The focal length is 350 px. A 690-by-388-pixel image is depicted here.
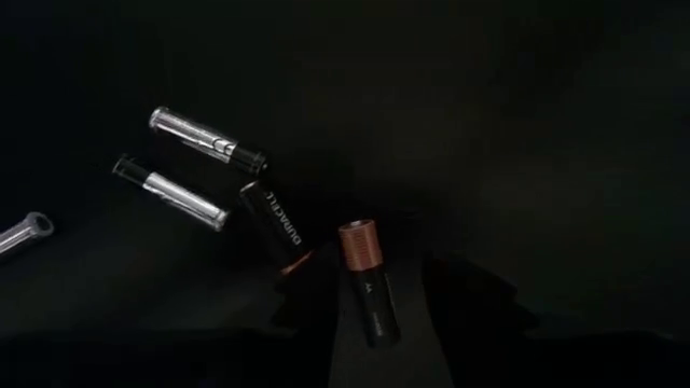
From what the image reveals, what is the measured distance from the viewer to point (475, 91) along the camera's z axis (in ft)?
0.452

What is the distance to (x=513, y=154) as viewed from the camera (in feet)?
0.461

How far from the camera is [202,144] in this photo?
125 millimetres

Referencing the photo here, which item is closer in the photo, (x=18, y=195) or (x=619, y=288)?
(x=18, y=195)

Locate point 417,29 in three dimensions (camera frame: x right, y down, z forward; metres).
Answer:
(0.027, -0.065, 0.134)

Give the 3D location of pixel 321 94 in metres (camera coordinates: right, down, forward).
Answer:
(-0.010, -0.039, 0.133)

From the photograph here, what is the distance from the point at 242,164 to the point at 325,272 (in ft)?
0.207

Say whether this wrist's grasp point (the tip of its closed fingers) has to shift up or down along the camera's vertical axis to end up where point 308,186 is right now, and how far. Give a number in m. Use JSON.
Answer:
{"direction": "up", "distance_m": 0.023}

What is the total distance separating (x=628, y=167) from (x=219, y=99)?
168mm

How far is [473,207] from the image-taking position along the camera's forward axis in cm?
14.1

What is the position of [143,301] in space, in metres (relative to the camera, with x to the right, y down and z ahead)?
(-0.078, 0.040, 0.133)

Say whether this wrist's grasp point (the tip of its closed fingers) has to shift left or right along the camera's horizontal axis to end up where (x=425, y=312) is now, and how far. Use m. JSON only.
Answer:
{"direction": "right", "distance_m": 0.022}

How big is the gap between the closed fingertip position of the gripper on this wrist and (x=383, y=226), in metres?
0.030

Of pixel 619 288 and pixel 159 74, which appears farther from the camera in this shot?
pixel 619 288

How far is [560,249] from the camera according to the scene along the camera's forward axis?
0.476 feet

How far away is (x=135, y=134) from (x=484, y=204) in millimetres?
137

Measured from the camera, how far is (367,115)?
13.5cm

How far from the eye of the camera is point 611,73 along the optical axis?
14.1cm

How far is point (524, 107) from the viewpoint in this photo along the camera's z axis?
140 mm

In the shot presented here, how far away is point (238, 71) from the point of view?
0.427 feet

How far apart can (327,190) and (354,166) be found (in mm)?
14

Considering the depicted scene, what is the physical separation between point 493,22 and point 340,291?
12.2 cm

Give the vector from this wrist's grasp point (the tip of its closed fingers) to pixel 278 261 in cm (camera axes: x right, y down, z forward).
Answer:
(-3.5, 0.4, 1.8)
